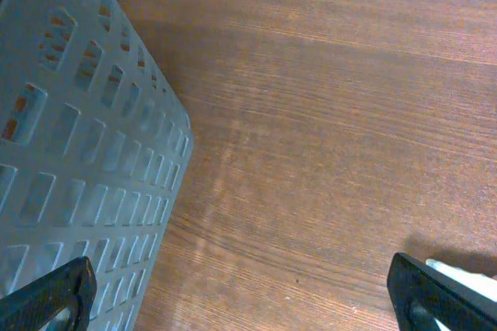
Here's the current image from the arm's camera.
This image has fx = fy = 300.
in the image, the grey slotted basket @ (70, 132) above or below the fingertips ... above
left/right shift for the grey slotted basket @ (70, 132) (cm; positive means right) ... -9
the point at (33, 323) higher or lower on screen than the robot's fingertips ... lower
